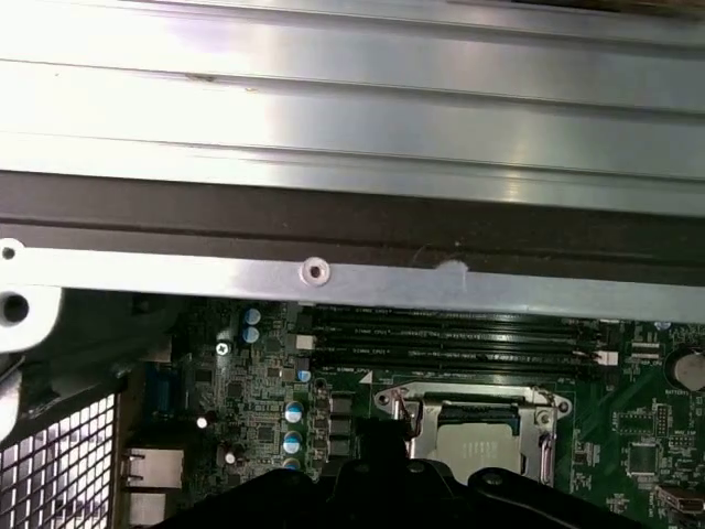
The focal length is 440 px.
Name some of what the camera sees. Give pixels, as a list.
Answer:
- cpu cover (402, 413)

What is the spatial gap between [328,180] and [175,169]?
88 millimetres

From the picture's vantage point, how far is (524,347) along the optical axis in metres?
0.223

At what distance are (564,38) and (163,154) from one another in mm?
243

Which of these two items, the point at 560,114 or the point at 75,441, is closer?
the point at 75,441

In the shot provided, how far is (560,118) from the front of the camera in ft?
0.831

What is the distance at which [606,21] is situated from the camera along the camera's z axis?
25.3cm

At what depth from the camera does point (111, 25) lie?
242mm

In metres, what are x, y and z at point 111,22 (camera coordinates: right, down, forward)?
(-0.135, -0.139, 0.242)

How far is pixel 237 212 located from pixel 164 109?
0.214 m

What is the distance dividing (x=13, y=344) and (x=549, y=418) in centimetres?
22.3

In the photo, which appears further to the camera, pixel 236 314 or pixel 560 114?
pixel 560 114

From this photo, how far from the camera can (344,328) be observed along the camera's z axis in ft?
0.719

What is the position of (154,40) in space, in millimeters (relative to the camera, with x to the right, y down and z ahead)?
(-112, -130, 244)

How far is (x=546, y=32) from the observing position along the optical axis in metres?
0.251

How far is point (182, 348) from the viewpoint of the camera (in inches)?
8.42

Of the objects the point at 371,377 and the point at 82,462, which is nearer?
the point at 82,462

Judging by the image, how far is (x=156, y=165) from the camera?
24.9cm
